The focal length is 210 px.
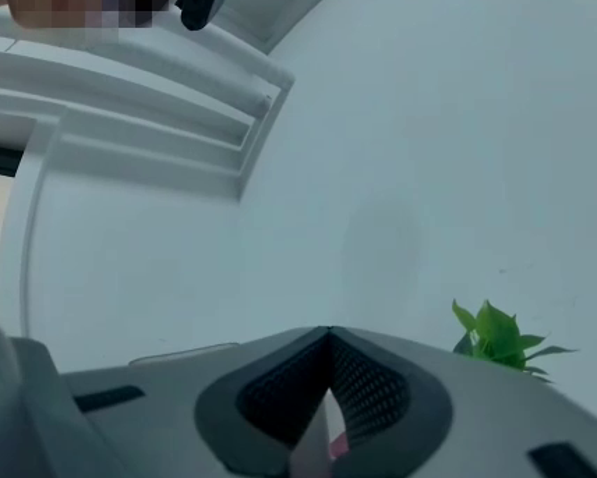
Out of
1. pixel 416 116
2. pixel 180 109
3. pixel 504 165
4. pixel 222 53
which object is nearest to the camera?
pixel 504 165

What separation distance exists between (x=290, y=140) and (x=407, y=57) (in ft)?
1.404

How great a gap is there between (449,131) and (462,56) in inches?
7.13

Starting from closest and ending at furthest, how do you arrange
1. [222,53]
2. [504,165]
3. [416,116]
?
[504,165]
[416,116]
[222,53]

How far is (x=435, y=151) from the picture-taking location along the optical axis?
33.4 centimetres

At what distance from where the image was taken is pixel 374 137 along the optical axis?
0.439m

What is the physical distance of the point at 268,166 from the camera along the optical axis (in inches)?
29.61

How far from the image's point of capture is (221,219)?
0.850m

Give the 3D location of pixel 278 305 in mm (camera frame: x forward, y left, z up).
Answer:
(683, 69, -220)

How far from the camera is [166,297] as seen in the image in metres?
0.697

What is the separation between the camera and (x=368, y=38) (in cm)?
43.5

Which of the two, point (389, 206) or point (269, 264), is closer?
point (389, 206)

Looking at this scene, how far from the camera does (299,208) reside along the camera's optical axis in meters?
0.623

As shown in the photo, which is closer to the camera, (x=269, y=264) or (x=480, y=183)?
(x=480, y=183)

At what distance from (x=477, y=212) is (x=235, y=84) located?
847mm

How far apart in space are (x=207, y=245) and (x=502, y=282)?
88.7 centimetres

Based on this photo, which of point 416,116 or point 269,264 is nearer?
point 416,116

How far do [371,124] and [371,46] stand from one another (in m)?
0.260

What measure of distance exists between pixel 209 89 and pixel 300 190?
511 millimetres

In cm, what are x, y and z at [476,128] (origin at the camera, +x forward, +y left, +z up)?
(27.0, -31.5, 19.9)

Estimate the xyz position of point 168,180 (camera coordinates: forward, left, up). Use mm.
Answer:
(731, 497, 214)

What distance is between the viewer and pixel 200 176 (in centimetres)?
80.8

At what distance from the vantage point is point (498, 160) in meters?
0.247
